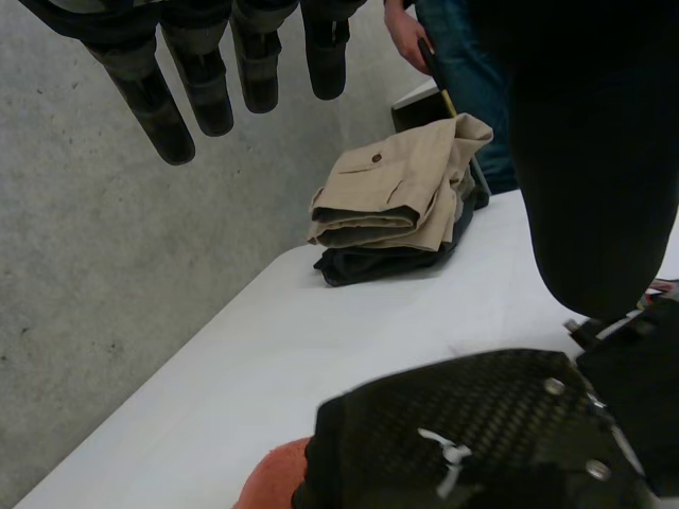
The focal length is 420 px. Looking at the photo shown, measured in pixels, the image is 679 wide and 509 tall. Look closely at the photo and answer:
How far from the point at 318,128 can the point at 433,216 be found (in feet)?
2.561

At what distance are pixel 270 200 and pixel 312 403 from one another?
0.642m

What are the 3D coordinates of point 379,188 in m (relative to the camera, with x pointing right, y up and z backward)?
(0.051, 0.092, -0.549)

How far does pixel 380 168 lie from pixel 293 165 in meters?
0.528

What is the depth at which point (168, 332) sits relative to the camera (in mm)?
707

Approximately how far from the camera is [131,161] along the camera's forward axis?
0.704m

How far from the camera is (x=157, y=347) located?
2.253 ft

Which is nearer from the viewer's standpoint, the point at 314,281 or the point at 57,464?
the point at 57,464

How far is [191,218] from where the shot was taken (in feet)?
2.590

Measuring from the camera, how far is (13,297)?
534 millimetres

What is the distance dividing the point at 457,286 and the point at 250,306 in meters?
0.397

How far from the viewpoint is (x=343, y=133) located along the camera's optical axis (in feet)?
4.369

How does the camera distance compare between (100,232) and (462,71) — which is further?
(462,71)

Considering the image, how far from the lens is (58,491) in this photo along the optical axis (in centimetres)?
48.5

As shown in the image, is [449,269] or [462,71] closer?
[449,269]

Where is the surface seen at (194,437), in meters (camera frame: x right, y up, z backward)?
(-0.163, -0.200, -0.461)

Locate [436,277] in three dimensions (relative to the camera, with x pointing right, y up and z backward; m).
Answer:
(0.126, -0.025, -0.548)

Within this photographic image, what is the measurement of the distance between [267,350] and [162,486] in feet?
0.669

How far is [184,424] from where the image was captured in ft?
1.628

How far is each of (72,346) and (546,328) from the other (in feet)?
1.980

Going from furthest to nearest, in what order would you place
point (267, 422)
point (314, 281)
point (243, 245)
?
point (243, 245)
point (314, 281)
point (267, 422)

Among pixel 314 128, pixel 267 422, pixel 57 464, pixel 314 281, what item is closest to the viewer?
pixel 267 422

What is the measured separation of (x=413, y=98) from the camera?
5.374ft
